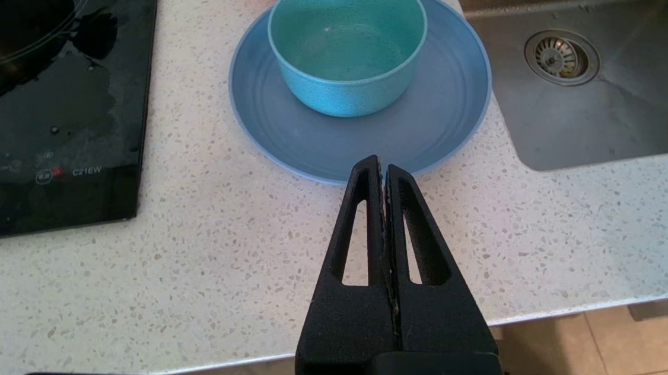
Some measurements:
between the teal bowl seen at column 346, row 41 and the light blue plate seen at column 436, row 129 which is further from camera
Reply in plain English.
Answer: Of the teal bowl seen at column 346, row 41 and the light blue plate seen at column 436, row 129, the one sitting further away is the teal bowl.
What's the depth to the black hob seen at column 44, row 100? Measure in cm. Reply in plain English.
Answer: Looking through the camera, the black hob seen at column 44, row 100 is about 31.8 cm away.
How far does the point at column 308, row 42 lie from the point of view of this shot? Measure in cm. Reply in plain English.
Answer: The point at column 308, row 42 has a depth from the camera of 31.8 cm.
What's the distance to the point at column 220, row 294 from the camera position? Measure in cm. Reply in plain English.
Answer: The point at column 220, row 294 is at a depth of 25.8 cm.
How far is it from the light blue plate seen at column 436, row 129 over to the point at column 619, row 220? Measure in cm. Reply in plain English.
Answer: The light blue plate seen at column 436, row 129 and the point at column 619, row 220 are 14.5 cm apart.
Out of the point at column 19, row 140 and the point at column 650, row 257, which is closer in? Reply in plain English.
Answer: Of the point at column 19, row 140 and the point at column 650, row 257, the one in front from the camera's view is the point at column 650, row 257.
